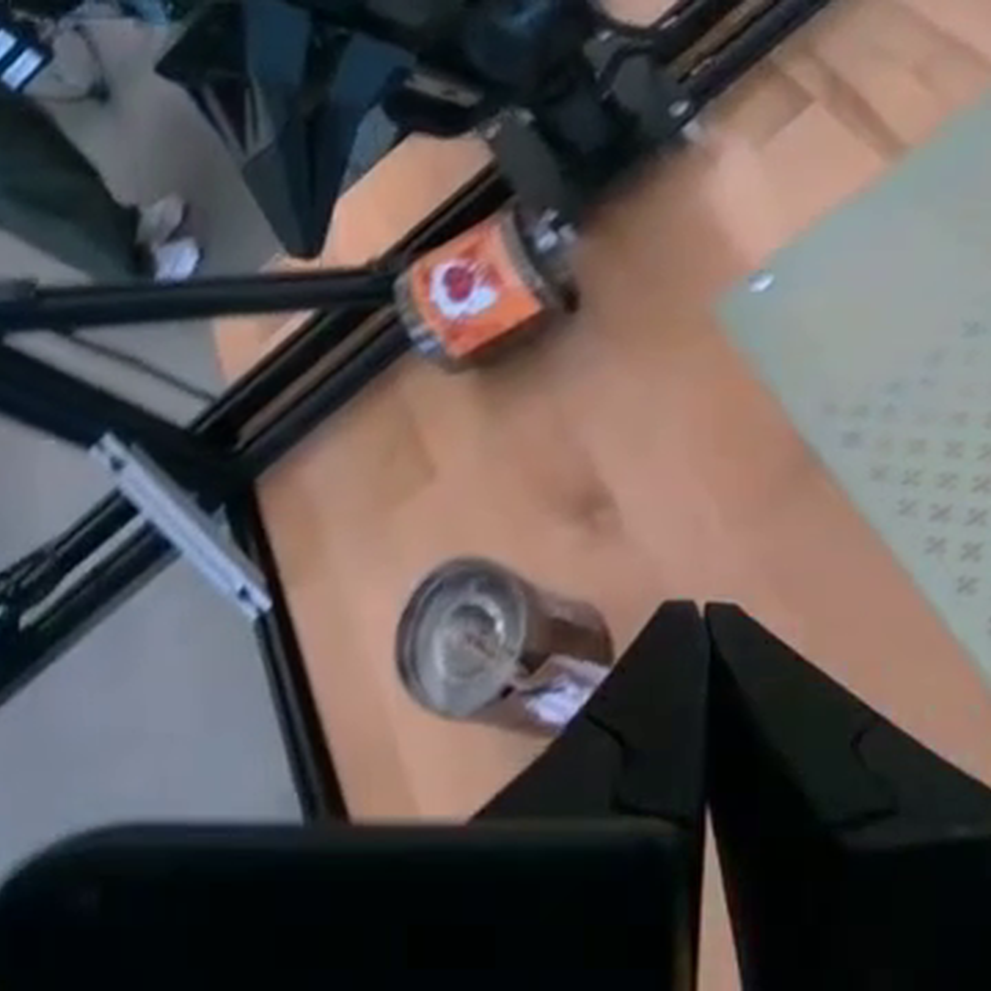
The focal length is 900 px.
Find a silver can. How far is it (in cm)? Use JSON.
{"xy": [502, 645], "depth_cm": 40.6}
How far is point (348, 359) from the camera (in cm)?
63.8
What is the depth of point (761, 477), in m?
0.477
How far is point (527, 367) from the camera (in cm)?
58.0
